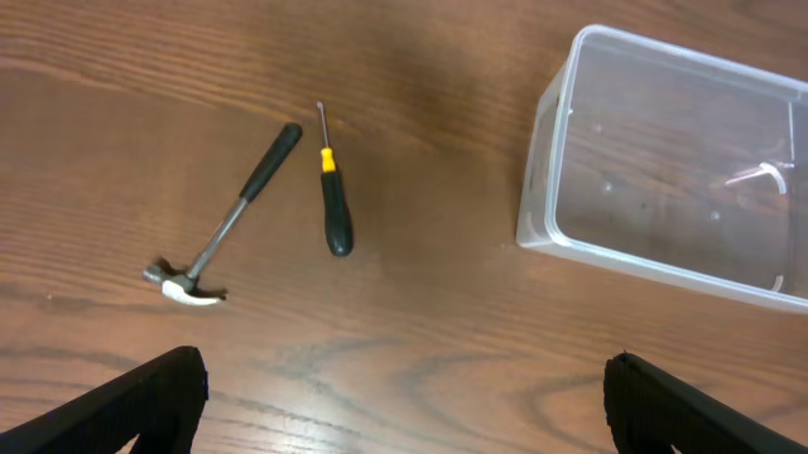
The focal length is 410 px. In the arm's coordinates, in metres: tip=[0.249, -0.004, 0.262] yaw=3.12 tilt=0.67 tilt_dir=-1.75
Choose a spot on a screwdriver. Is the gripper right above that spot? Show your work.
Screwdriver: pixel (337, 216)
Going straight down, the gripper lands at: (367, 328)
Error right in the image ~ -0.030 m
Error up in the image ~ 0.096 m
Image right, in the arm's axes = (cos(yaw), sin(yaw)) = (cos(3.12), sin(3.12)) = (-1.000, 0.022)
Image up, in the arm's axes = (-sin(yaw), cos(yaw)) = (-0.022, -1.000)
Move = error right * image right + error up * image up = -0.030 * (-1.000, 0.022) + 0.096 * (-0.022, -1.000) = (0.028, -0.097) m
New position = tip + move = (0.249, -0.004) + (0.028, -0.097) = (0.277, -0.101) m
Distance to move = sqrt(0.028**2 + (-0.097)**2) = 0.101 m
Lined up (within 0.02 m)? 0.101 >= 0.02, so no
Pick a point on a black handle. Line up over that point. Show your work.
Black handle: pixel (291, 134)
Going straight down, the gripper lands at: (367, 328)
Error right in the image ~ -0.076 m
Error up in the image ~ 0.172 m
Image right, in the arm's axes = (cos(yaw), sin(yaw)) = (cos(3.12), sin(3.12)) = (-1.000, 0.022)
Image up, in the arm's axes = (-sin(yaw), cos(yaw)) = (-0.022, -1.000)
Move = error right * image right + error up * image up = -0.076 * (-1.000, 0.022) + 0.172 * (-0.022, -1.000) = (0.072, -0.174) m
New position = tip + move = (0.249, -0.004) + (0.072, -0.174) = (0.321, -0.178) m
Distance to move = sqrt(0.072**2 + (-0.174)**2) = 0.188 m
Already lined up (within 0.02 m)? 0.188 >= 0.02, so no
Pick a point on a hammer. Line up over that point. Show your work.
Hammer: pixel (178, 283)
Going straight down, the gripper lands at: (367, 328)
Error right in the image ~ -0.158 m
Error up in the image ~ 0.035 m
Image right, in the arm's axes = (cos(yaw), sin(yaw)) = (cos(3.12), sin(3.12)) = (-1.000, 0.022)
Image up, in the arm's axes = (-sin(yaw), cos(yaw)) = (-0.022, -1.000)
Move = error right * image right + error up * image up = -0.158 * (-1.000, 0.022) + 0.035 * (-0.022, -1.000) = (0.157, -0.038) m
New position = tip + move = (0.249, -0.004) + (0.157, -0.038) = (0.406, -0.042) m
Distance to move = sqrt(0.157**2 + (-0.038)**2) = 0.162 m
Already lined up (within 0.02 m)? 0.162 >= 0.02, so no
